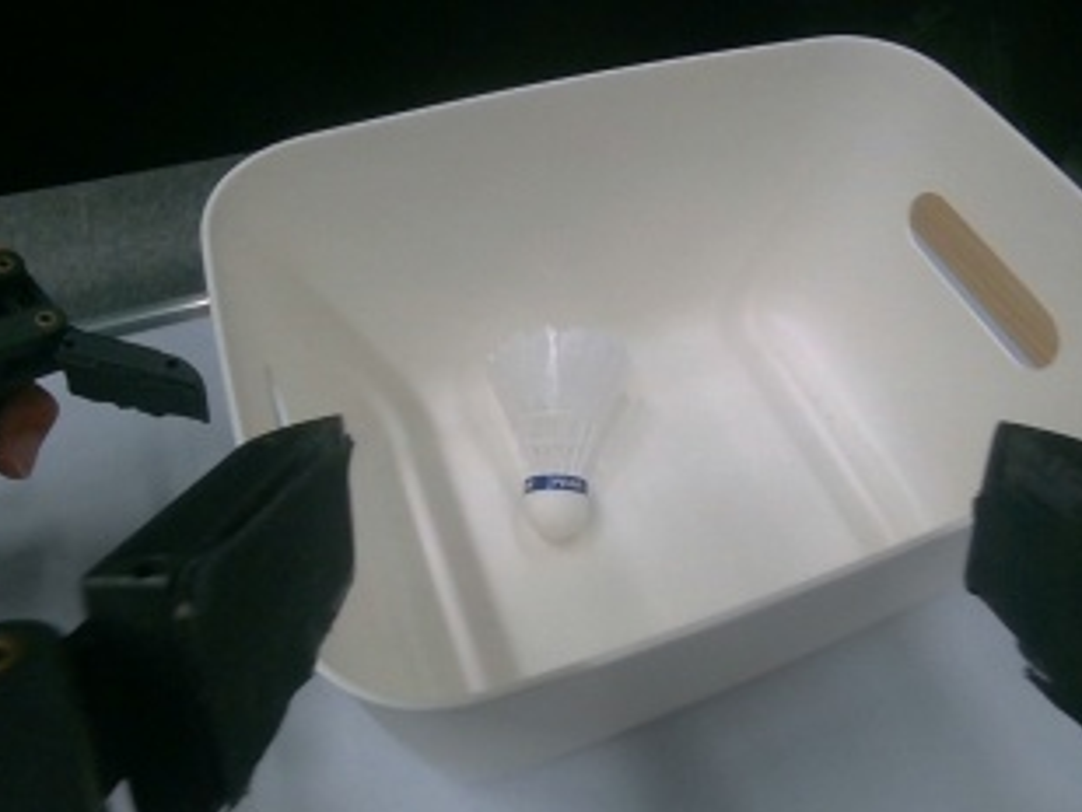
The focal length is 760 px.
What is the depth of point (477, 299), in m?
0.319
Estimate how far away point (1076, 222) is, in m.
0.242
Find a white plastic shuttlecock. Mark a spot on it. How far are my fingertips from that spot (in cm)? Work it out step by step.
Where the fingertips would meet: pixel (643, 463), depth ~ 11.2 cm
White plastic shuttlecock: pixel (555, 372), depth ~ 31.0 cm
Ahead = object depth - fingertip depth = 31.0 - 11.2 = 19.8 cm
Right of the fingertips ~ -2.0 cm
Down from the fingertips ~ -2.5 cm
Distance = sqrt(ahead**2 + right**2 + down**2) = sqrt(19.8**2 + (-2.0)**2 + (-2.5)**2) = 20.1 cm
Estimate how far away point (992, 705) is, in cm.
29.5
